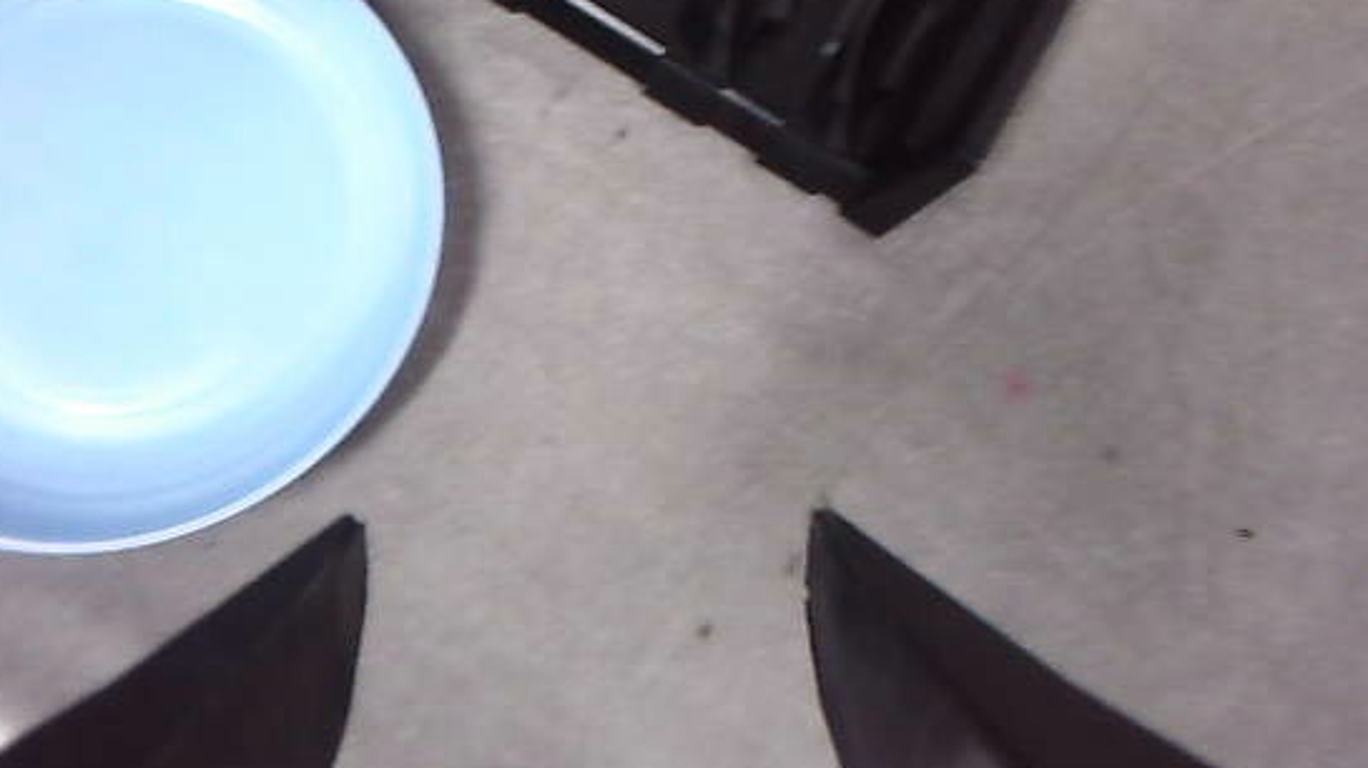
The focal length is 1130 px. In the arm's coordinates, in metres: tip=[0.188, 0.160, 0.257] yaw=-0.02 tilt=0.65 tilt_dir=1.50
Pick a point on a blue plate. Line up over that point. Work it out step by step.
Blue plate: pixel (104, 169)
Spot straight below the gripper: (549, 581)
Gap right in the picture: about -0.142 m
Gap up in the picture: about 0.123 m
Picture right, in the arm's axes = (cos(yaw), sin(yaw)) = (cos(-0.02), sin(-0.02)) = (1.000, -0.020)
Picture up, in the arm's axes = (-sin(yaw), cos(yaw)) = (0.020, 1.000)
Move = gap right * picture right + gap up * picture up = -0.142 * (1.000, -0.020) + 0.123 * (0.020, 1.000) = (-0.140, 0.126) m
Goal = tip + move = (0.188, 0.160) + (-0.140, 0.126) = (0.048, 0.286) m
Distance to move = sqrt((-0.140)^2 + 0.126^2) = 0.188 m
Already lined up (within 0.02 m)? 0.188 >= 0.02, so no
